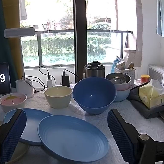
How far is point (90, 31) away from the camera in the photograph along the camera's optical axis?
7.203ft

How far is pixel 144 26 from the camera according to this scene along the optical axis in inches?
83.60

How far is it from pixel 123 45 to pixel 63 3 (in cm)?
136.5

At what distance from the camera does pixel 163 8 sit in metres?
1.408

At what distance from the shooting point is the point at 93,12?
6.820 ft

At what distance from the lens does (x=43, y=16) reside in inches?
70.49

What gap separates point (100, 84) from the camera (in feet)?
1.766

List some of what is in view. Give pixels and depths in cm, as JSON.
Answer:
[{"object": "big blue bowl", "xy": [94, 95], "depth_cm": 53.8}, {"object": "tissue box", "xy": [153, 95], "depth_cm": 44.8}]

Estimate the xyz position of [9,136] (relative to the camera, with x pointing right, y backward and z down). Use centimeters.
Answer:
(-5.0, -7.6, 4.0)

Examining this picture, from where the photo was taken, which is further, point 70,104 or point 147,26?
point 147,26

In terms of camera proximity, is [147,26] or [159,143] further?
[147,26]

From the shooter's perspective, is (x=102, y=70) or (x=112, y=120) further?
(x=102, y=70)

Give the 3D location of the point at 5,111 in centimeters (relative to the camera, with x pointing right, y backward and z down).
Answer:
(-30.8, -45.6, 12.7)

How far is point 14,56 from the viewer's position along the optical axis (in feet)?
2.059

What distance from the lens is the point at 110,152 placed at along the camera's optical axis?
311 millimetres

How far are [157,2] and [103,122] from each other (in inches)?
82.04

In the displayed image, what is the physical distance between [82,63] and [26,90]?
1.238ft

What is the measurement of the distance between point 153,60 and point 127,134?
9.072 ft
